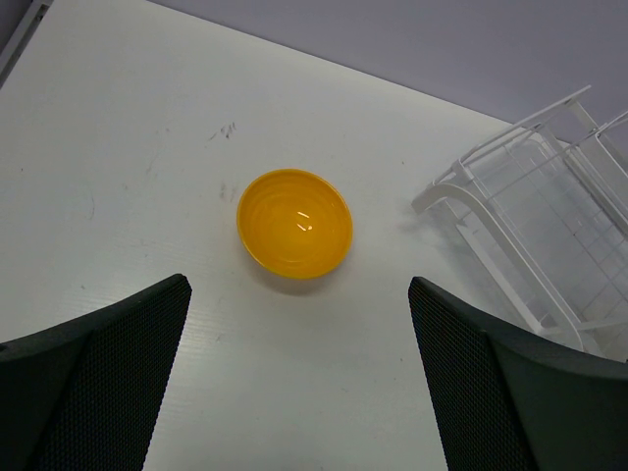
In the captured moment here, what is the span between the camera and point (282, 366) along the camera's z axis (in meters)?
0.40

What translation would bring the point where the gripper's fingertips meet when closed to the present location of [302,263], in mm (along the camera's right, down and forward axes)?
(-5, 10, 269)

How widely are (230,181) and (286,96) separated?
15.7cm

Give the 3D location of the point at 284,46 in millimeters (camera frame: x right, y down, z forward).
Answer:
(-42, -281, 561)

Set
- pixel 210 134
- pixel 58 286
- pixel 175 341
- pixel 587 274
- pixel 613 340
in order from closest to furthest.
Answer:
pixel 175 341, pixel 58 286, pixel 210 134, pixel 613 340, pixel 587 274

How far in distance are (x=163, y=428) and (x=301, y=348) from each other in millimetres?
150

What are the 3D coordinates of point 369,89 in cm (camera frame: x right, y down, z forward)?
(8.6, -22.3, 57.7)

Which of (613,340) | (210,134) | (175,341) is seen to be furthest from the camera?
(613,340)

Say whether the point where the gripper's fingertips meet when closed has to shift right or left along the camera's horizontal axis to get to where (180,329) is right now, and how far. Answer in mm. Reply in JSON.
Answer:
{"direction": "left", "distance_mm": 43}

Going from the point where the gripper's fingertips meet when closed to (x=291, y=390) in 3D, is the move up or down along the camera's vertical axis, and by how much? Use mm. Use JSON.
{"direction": "down", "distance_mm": 138}

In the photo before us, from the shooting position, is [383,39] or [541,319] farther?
[383,39]

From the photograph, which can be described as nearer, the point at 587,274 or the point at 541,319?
the point at 541,319

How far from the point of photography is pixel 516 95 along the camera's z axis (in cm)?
59.4

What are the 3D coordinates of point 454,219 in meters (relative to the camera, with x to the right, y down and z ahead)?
(0.188, -0.025, 0.507)

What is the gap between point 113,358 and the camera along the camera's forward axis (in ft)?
0.31

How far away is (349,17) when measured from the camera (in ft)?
1.68

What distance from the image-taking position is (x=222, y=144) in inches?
18.61

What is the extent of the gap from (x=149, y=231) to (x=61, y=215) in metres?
0.09

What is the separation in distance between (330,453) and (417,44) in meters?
0.53

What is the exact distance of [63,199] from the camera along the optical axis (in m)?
0.40

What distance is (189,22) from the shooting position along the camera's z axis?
52.8 cm

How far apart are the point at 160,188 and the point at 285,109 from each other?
0.20 metres

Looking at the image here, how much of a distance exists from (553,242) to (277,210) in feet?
1.38

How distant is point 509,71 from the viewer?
55.6cm

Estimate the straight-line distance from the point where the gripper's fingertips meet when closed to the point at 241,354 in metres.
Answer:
0.27

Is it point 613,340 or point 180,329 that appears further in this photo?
point 613,340

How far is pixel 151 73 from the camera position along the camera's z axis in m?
0.48
